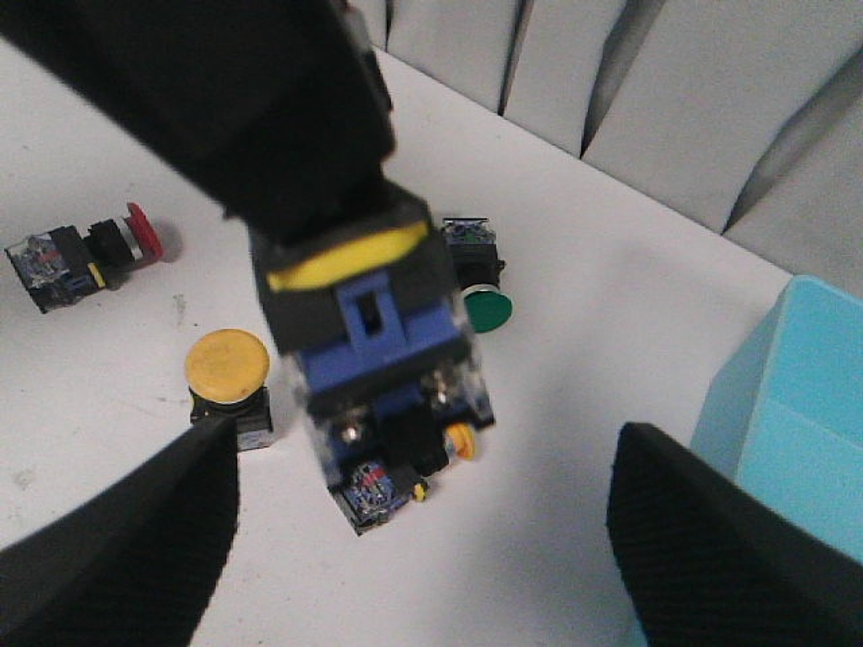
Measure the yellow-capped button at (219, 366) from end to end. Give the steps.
Real span ≈ 3.9 cm
Edges: (185, 366), (269, 366)
Span in pixels = 269 − 185 = 84 px
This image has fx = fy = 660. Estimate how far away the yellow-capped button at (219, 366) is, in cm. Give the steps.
Depth = focal length × real span / span in pixels = 660 × 3.9 / 84 = 30.6 cm
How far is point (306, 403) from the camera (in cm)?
16.2
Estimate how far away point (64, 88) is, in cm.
50.7
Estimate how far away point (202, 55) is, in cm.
7.4
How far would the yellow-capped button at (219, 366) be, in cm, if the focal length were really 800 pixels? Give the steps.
Depth = focal length × real span / span in pixels = 800 × 3.9 / 84 = 37.1 cm
